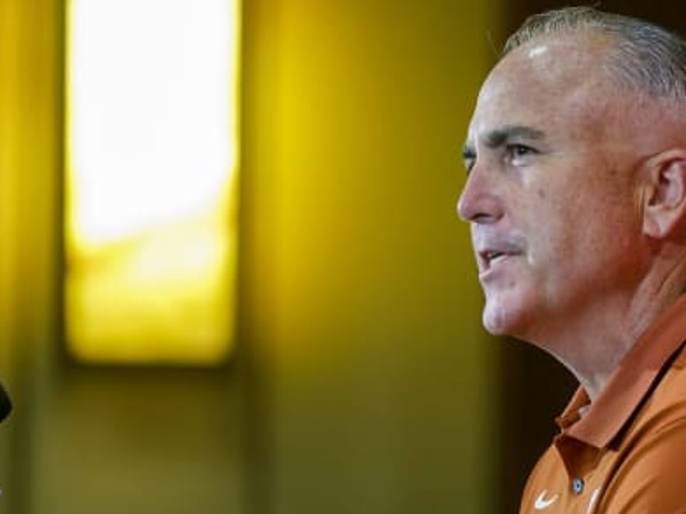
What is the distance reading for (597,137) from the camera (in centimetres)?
495

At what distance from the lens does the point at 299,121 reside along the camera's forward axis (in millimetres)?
13792

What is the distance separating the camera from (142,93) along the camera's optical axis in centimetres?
1355

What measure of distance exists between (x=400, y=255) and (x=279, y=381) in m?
0.63

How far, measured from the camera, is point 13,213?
1363cm

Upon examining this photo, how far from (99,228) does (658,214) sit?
28.2 feet

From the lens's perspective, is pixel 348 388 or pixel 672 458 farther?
pixel 348 388

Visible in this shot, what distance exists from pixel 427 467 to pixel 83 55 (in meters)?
1.86

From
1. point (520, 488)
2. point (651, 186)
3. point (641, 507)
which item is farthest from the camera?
point (520, 488)

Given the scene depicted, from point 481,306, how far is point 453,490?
2.15 ft

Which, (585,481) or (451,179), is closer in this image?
(585,481)

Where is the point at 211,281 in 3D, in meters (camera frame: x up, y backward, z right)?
(-0.08, -13.55, -0.45)

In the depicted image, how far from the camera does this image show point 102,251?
1345 cm

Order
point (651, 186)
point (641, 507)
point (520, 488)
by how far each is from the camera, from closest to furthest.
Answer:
point (641, 507), point (651, 186), point (520, 488)

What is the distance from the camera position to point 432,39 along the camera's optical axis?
13830mm

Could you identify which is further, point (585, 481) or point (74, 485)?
point (74, 485)

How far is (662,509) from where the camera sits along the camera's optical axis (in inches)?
163

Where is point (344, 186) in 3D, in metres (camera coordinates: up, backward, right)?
(0.25, -13.87, 0.01)

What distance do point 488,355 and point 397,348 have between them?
0.34 metres

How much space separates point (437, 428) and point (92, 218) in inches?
55.8

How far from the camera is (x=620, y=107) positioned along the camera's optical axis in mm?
4932

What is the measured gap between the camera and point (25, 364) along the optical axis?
44.3 ft

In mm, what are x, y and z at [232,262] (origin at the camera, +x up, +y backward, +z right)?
(-18, -13594, -383)
